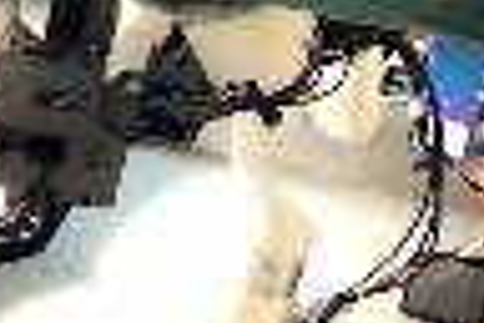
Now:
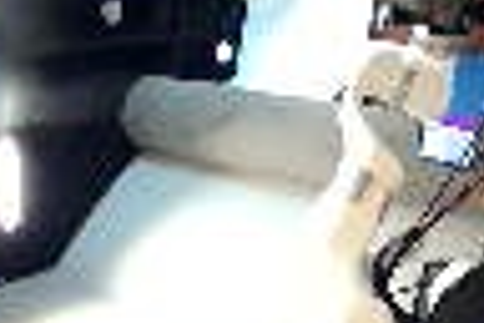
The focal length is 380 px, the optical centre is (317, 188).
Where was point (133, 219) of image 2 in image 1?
[122, 208]
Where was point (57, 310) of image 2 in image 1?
[45, 296]
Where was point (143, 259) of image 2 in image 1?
[132, 248]
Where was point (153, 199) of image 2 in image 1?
[143, 187]
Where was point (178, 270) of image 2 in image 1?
[167, 259]
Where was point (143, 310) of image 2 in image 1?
[131, 299]
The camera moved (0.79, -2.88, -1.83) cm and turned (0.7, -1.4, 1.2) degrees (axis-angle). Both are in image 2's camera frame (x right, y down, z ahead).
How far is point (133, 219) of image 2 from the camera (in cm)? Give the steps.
In image 1: (122, 208)
Lens distortion: too large to triangulate
Depth ~ 280.1 cm
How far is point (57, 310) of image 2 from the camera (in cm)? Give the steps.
In image 1: (45, 296)
Lens distortion: too large to triangulate
Depth ~ 207.1 cm
